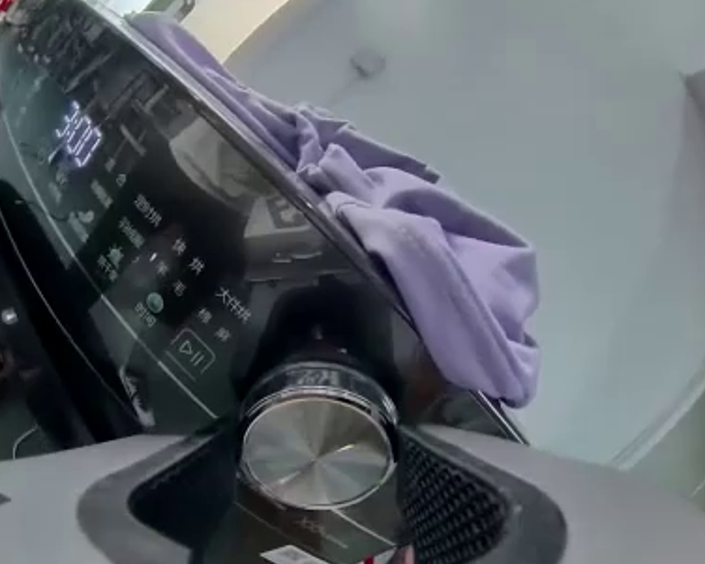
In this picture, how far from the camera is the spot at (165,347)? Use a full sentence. Seen from the camera, the spot at (165,347) lies at a depth of 105mm.
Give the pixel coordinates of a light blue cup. I don't see any light blue cup in this image.
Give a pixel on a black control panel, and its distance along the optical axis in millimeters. (104,195), 94mm
